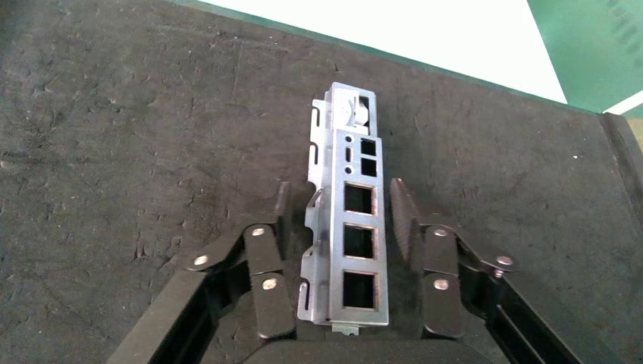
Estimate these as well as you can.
the black container located at (114, 114) z-depth: 15.7 centimetres
the spot at (334, 135) camera range: 16.7 centimetres
the spot at (140, 265) depth estimate: 13.7 centimetres
which nearer the spot at (164, 70) or the spot at (460, 181): the spot at (164, 70)
the spot at (292, 170) depth estimate: 17.6 centimetres
the spot at (379, 300) range from camera: 13.5 centimetres
the spot at (291, 88) camera depth: 19.4 centimetres
distance between the black container located at (114, 114) and the spot at (292, 170): 9.0 centimetres
